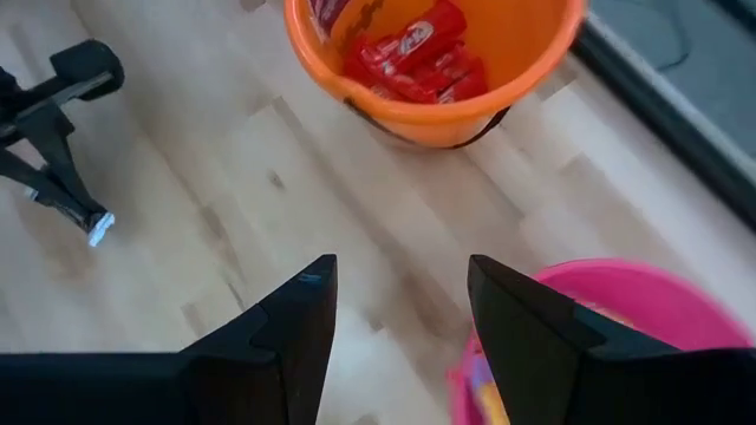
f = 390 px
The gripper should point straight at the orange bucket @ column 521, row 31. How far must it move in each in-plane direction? Right by 8.6 centimetres, then up by 7.8 centimetres
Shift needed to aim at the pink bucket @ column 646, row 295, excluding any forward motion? Right by 13.3 centimetres, then down by 5.9 centimetres
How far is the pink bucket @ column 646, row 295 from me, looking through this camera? Roughly 20.3 centimetres
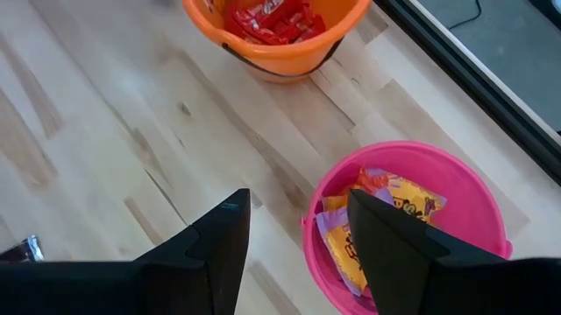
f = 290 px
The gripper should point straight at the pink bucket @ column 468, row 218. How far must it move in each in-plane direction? Right by 14.7 centimetres, then down by 7.7 centimetres
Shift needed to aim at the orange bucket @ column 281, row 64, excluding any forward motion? Left by 0.9 centimetres, then up by 4.4 centimetres
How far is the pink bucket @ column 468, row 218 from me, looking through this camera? Roughly 23.6 centimetres
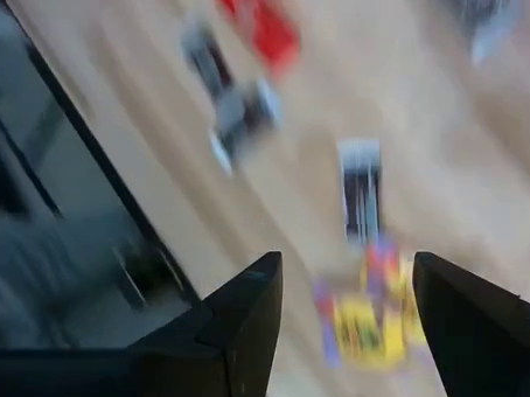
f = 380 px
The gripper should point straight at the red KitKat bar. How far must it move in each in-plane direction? Left by 5.8 centimetres, then up by 8.6 centimetres
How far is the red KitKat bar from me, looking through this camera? Roughly 28.3 centimetres
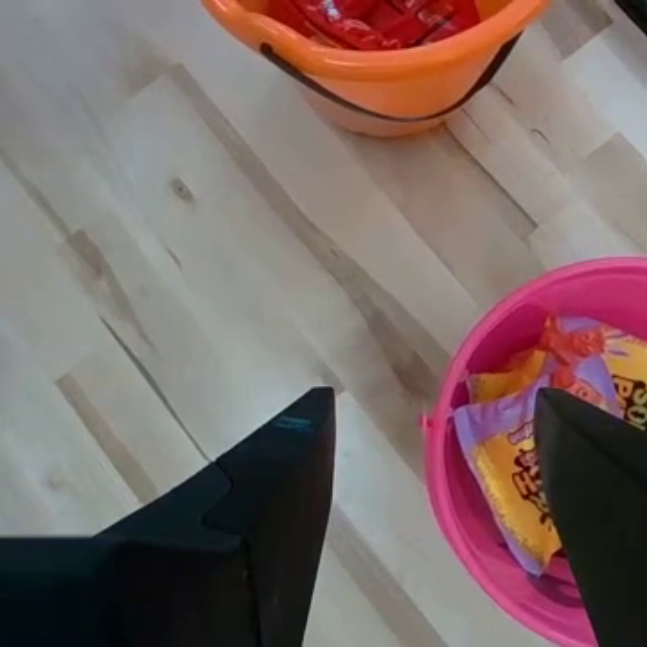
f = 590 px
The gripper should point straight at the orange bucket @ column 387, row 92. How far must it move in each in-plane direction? Left by 1.4 centimetres, then up by 5.8 centimetres
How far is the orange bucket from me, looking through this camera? Roughly 22.5 centimetres
